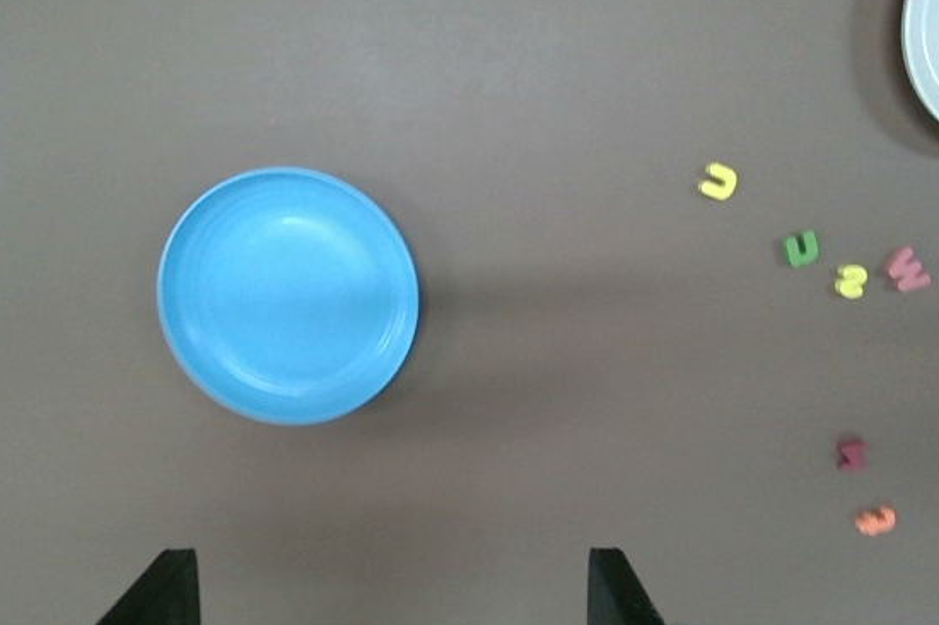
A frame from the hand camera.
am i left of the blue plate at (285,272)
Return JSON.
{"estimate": false}
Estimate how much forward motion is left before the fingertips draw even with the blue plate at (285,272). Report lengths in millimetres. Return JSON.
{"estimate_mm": 355}
